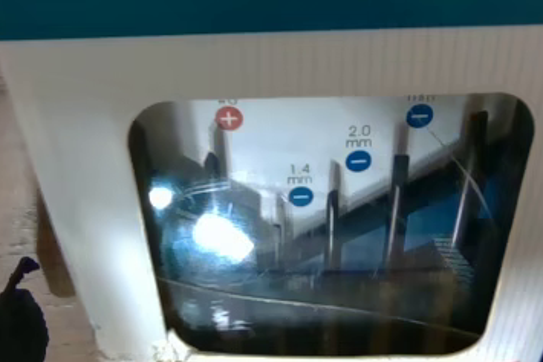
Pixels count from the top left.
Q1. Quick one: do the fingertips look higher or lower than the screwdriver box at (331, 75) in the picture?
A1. lower

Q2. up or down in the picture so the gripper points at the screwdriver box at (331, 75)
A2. up

